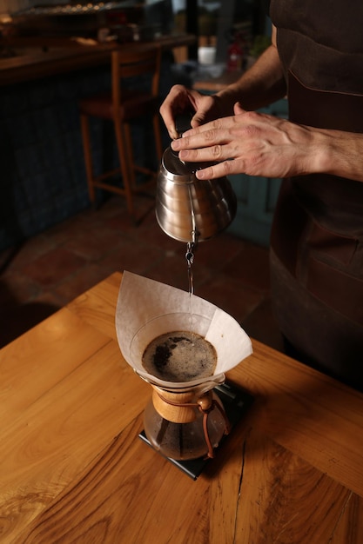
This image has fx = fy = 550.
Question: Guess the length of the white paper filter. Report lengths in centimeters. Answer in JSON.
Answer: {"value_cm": 19.3}

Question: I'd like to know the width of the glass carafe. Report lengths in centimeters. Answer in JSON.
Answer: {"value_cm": 10.9}

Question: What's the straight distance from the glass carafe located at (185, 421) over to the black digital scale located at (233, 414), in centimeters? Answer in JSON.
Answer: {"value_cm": 10.4}

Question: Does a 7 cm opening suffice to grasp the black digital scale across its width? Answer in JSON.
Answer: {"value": false}

